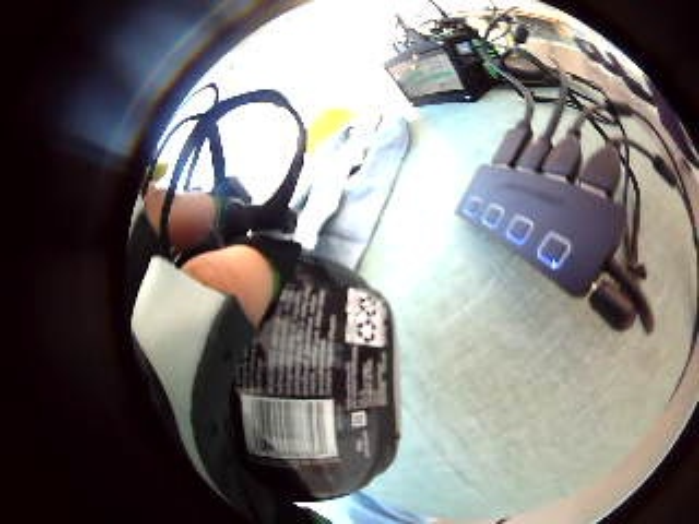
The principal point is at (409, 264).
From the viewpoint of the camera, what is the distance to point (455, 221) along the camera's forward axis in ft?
0.445

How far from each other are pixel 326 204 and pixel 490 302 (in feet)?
0.651

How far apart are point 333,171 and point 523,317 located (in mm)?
318

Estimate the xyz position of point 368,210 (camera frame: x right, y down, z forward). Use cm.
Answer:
(-4.5, -5.8, 18.4)

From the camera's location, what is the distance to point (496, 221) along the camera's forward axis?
3.45 inches

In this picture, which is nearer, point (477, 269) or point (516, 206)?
point (516, 206)

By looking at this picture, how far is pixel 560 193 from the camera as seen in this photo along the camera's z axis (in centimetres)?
5.3

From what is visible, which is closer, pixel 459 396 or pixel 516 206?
pixel 516 206

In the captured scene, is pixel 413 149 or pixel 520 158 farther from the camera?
pixel 413 149

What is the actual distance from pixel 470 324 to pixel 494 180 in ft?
0.300

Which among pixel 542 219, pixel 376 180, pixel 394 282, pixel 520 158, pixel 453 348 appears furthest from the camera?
pixel 376 180

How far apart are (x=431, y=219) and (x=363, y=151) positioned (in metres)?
0.199

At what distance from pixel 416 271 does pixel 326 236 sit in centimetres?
11.8

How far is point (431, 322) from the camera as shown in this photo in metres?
0.125

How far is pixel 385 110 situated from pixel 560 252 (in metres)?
0.426

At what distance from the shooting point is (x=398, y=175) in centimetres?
18.9

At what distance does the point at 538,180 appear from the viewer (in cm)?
6.3

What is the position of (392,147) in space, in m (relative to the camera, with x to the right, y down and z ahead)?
(-0.022, -0.146, 0.193)

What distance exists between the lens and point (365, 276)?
172mm

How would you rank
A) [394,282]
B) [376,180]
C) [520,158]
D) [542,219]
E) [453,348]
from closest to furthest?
1. [542,219]
2. [520,158]
3. [453,348]
4. [394,282]
5. [376,180]

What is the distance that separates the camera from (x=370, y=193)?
0.615 ft

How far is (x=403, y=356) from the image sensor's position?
12.9 centimetres

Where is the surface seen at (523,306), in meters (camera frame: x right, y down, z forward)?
(0.070, 0.026, 0.095)
